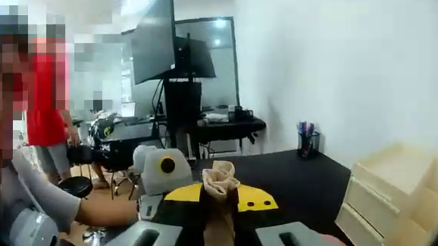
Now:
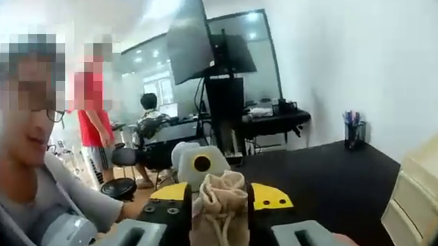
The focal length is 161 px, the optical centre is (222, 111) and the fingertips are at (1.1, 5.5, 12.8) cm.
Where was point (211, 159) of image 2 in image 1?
[175, 161]
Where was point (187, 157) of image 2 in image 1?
[153, 158]
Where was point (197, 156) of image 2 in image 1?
[163, 157]
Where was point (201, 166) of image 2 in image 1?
[167, 167]
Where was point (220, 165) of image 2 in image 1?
[184, 167]
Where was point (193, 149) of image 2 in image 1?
[158, 151]
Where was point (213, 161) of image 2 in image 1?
[177, 163]
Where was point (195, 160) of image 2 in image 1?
[161, 161]
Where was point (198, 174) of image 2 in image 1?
[163, 176]
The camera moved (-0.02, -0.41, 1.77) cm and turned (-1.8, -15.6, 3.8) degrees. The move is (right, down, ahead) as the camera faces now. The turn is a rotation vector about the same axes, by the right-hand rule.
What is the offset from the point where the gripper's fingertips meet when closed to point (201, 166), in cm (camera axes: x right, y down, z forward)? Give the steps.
Match in image 1: (167, 167)
Lens distortion: too large to triangulate
Estimated depth ≈ 20.4 cm
Right of the camera ≈ -2.7 cm
Down from the camera ≈ 7.3 cm
Offset = (right, down, depth) - fingertips = (-2.7, 7.3, 20.4) - (1.1, 5.5, 12.8) = (-3.8, 1.8, 7.6) cm
Between the fingers? no
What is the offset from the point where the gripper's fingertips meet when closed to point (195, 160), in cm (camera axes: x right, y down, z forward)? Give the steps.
Match in image 1: (161, 161)
Lens distortion: too large to triangulate
Estimated depth ≈ 20.6 cm
Right of the camera ≈ -3.6 cm
Down from the camera ≈ 6.5 cm
Offset = (right, down, depth) - fingertips = (-3.6, 6.5, 20.6) - (1.1, 5.5, 12.8) = (-4.7, 1.0, 7.8) cm
Between the fingers? no
